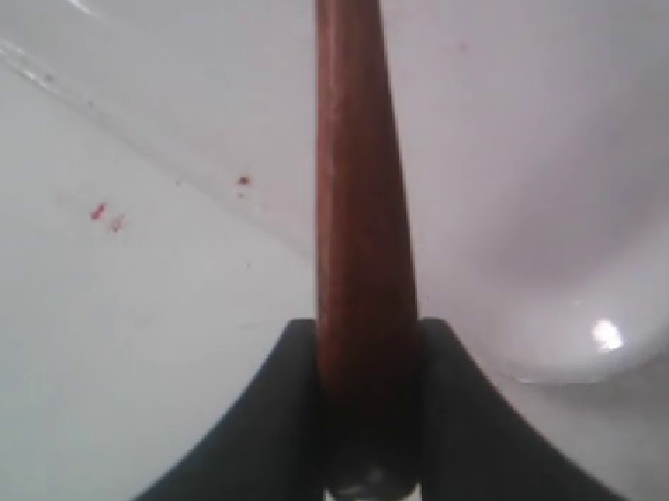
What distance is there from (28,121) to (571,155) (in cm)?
12.0

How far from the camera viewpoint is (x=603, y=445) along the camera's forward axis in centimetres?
16.9

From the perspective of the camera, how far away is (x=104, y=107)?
0.506 ft

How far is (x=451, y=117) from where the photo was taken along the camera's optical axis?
0.454 feet

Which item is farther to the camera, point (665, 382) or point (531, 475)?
point (665, 382)

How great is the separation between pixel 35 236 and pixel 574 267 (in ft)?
0.421

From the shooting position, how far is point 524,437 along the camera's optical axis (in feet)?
0.265

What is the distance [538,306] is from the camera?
0.503 ft

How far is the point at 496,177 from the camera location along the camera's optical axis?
14.2cm

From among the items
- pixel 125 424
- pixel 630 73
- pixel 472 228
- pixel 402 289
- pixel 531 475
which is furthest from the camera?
pixel 125 424

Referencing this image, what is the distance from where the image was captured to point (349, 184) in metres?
0.102

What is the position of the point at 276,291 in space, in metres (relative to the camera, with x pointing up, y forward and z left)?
(-0.010, 0.168, 0.014)

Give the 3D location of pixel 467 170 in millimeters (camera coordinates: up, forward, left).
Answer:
(17, 143, -28)

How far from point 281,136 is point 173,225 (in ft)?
0.118

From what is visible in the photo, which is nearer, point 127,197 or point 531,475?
point 531,475

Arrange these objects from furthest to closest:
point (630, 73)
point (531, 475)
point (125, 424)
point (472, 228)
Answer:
point (125, 424)
point (472, 228)
point (630, 73)
point (531, 475)

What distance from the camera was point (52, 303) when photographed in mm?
184

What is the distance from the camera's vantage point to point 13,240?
6.98 inches

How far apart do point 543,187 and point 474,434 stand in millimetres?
73

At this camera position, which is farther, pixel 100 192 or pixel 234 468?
pixel 100 192

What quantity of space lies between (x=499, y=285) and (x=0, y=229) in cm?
12.2

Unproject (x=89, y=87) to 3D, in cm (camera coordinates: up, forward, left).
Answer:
(3.6, 15.3, 5.4)

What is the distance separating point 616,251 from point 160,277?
4.17 inches
